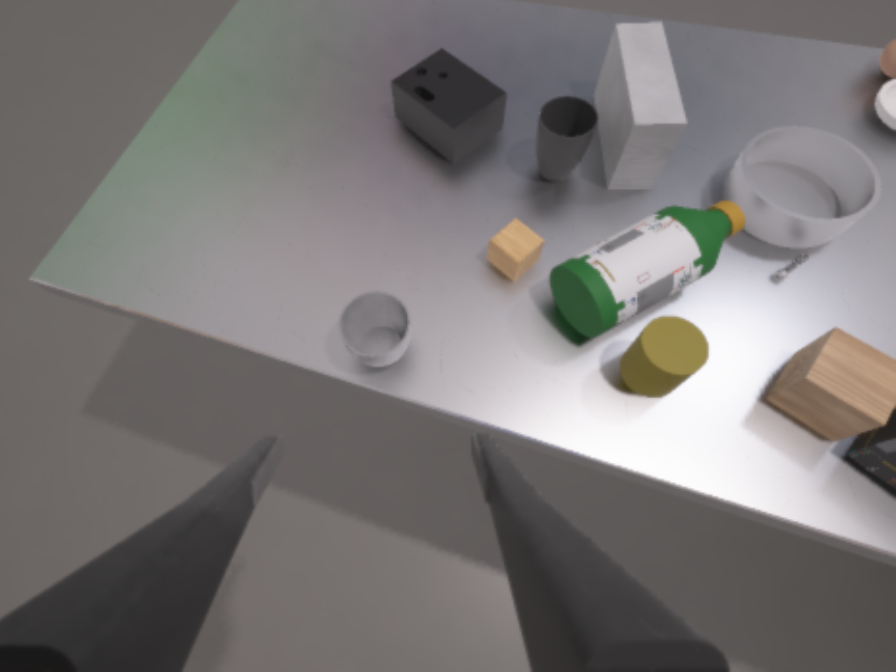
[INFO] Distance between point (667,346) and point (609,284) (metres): 0.059
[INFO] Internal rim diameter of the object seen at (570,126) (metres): 0.049
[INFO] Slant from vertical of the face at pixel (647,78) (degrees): 90
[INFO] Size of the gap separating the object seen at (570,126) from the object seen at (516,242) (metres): 0.073
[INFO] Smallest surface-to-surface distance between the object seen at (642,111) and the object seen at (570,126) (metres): 0.022
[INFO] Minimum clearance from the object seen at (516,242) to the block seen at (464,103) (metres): 0.108
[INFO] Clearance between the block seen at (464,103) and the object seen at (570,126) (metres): 0.050
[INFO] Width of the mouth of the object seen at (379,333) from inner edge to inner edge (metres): 0.054
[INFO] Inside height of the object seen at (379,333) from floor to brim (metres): 0.045
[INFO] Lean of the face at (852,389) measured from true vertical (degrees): 90
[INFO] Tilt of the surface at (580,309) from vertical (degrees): 0
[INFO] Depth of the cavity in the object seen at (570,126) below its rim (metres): 0.066
